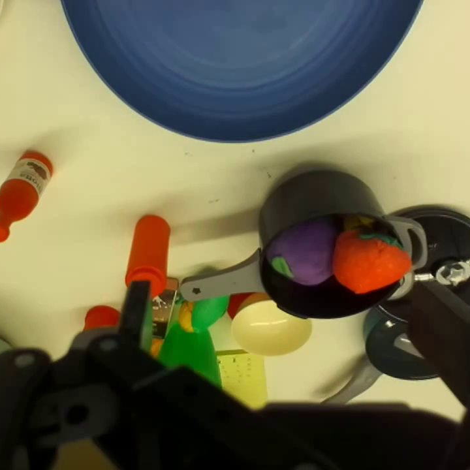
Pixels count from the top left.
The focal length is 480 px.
How wide should I open the fingers to get around the strawberry? Report lengths in millimeters. 53 mm.
distance from camera to the purple eggplant? Report lengths in millimeters. 385 mm.
